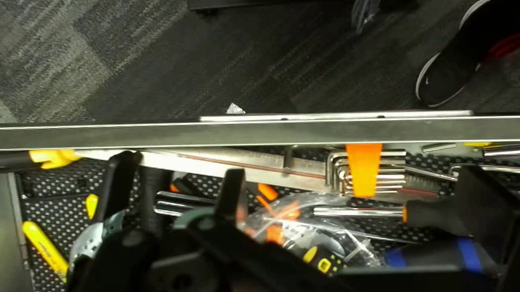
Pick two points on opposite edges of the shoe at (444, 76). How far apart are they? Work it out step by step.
Real size ≈ 11.8 cm
Opposite edges: (429, 60), (459, 91)
Apparent size = √((459 - 429)² + (91 - 60)²) = 43 px
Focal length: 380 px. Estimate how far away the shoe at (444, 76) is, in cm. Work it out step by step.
Distance = focal length × real size / apparent size = 380 × 11.8 / 43 = 104.3 cm
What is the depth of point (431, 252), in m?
0.302
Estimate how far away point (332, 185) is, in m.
0.316
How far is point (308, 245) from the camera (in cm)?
32.8
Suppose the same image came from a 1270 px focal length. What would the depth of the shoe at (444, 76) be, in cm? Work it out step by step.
Distance = focal length × real size / apparent size = 1270 × 11.8 / 43 = 348.5 cm
